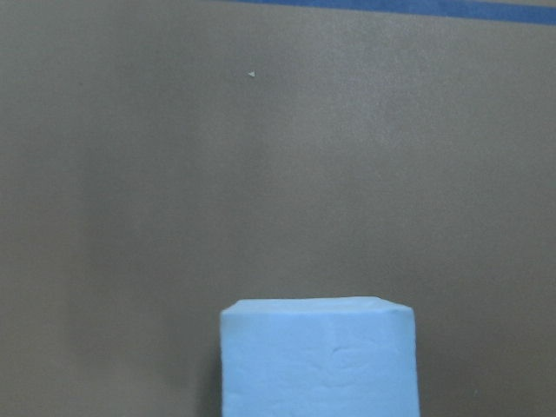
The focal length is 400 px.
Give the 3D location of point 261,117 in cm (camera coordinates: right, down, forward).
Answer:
(-0.8, -4.4, 19.7)

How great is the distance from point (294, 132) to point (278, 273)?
0.225 feet

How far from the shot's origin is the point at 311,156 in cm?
19.4

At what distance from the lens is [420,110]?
0.649 feet

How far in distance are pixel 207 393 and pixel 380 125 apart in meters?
0.149

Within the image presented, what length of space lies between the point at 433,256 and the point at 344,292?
0.045 metres

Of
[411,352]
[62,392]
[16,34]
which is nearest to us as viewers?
[411,352]

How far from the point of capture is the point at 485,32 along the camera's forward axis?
0.204 metres

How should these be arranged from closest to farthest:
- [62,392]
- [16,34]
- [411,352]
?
[411,352]
[62,392]
[16,34]

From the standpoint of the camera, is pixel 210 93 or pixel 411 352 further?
pixel 210 93

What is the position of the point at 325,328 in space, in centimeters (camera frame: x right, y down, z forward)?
(1.5, 3.8, 12.6)

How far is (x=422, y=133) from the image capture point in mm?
196

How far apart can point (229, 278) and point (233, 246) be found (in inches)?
0.59

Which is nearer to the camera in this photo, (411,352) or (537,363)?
(411,352)

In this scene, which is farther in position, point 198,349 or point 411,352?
point 198,349

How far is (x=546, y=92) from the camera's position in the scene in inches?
7.83

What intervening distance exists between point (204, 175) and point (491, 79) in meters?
0.150

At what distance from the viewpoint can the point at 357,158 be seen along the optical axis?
0.637 feet

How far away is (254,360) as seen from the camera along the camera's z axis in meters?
0.125

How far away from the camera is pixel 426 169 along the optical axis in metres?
0.193

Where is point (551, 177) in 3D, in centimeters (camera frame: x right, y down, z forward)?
(13.2, -1.4, 19.2)

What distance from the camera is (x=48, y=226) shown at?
0.622ft

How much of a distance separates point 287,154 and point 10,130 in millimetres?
136
